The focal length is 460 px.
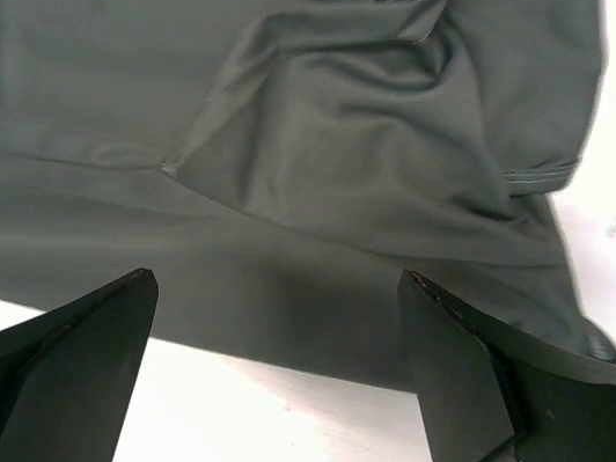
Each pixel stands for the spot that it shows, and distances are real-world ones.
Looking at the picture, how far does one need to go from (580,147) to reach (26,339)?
0.701 feet

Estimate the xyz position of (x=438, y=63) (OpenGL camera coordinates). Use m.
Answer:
(0.058, 0.075, -0.203)

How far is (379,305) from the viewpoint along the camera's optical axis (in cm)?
22.7

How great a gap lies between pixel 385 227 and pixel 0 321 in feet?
0.805

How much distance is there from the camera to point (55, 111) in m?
0.245

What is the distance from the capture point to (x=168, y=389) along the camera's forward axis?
0.262m

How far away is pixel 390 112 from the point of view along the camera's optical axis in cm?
21.0

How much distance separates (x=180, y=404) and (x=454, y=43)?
239mm

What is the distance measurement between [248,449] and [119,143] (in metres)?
0.186

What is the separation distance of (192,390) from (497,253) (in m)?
0.181

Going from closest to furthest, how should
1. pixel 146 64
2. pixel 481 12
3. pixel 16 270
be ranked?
pixel 481 12, pixel 146 64, pixel 16 270

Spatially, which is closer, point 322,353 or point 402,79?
point 402,79

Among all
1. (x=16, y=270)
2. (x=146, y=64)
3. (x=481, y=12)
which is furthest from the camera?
(x=16, y=270)

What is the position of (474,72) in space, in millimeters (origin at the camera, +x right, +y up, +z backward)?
(73, 70, -201)

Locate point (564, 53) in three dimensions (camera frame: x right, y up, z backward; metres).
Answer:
(0.108, 0.075, -0.193)

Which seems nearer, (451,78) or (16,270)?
(451,78)

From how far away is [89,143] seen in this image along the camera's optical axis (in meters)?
0.244

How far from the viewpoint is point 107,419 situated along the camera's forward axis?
0.111m

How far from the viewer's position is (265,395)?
249mm

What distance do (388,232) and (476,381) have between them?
0.134 meters

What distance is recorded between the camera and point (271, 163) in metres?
0.226

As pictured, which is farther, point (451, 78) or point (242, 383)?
point (242, 383)

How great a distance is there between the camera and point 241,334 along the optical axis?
0.245 metres
